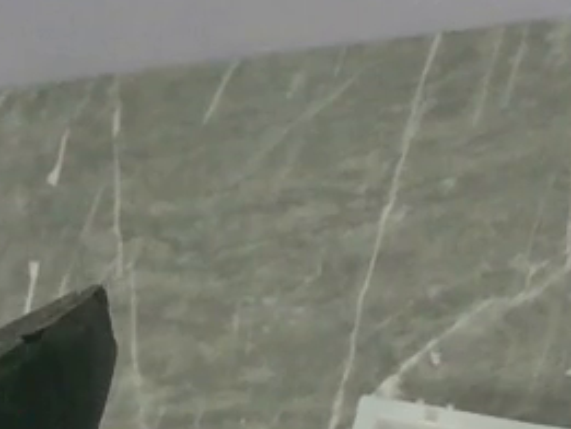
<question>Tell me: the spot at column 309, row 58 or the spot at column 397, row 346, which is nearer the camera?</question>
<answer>spot at column 397, row 346</answer>
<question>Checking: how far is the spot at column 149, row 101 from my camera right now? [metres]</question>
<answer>0.708</answer>
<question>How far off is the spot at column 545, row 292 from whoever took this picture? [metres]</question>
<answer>0.544</answer>
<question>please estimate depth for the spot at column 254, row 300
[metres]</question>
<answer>0.591</answer>
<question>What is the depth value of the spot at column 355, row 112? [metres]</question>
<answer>0.655</answer>
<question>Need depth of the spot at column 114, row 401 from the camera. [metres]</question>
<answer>0.578</answer>
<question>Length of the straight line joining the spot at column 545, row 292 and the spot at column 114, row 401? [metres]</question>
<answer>0.261</answer>
